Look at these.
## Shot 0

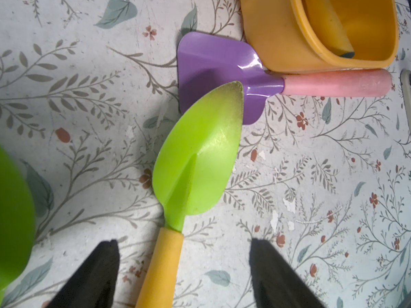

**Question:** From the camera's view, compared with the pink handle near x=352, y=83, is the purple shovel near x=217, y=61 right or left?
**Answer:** Left.

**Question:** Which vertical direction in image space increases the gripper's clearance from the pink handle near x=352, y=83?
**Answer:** Down.

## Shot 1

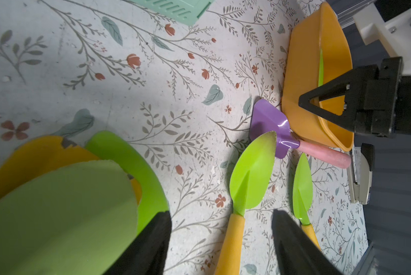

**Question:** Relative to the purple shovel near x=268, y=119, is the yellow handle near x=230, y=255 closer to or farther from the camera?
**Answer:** Closer.

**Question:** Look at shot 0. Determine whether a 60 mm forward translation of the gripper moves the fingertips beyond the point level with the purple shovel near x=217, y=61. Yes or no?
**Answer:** No.

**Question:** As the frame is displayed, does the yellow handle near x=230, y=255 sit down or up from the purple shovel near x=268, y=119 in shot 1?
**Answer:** Down.

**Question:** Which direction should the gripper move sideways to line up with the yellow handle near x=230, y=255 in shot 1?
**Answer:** Right.

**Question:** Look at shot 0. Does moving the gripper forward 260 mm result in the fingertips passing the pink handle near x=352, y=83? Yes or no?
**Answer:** Yes.

